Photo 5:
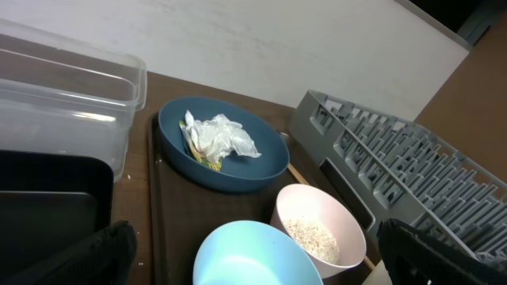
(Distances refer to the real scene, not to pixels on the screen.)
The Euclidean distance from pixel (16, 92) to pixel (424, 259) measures 28cm.
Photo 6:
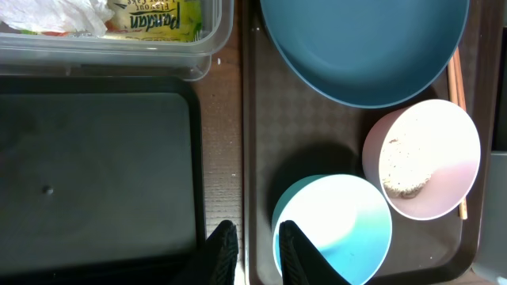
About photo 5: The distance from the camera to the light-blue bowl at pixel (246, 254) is 26cm.
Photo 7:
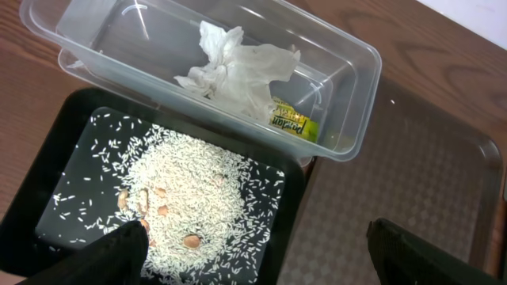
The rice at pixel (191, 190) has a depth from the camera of 31cm.
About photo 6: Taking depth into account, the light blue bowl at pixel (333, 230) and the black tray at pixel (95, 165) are 25cm apart.
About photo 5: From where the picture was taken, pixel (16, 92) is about 20cm away.
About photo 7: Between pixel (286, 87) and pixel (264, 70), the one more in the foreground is pixel (264, 70).
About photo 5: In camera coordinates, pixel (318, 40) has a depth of 66cm.
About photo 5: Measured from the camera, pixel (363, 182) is 41cm away.
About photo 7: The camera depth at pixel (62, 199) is 28cm.
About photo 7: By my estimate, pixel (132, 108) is 30cm from the camera.
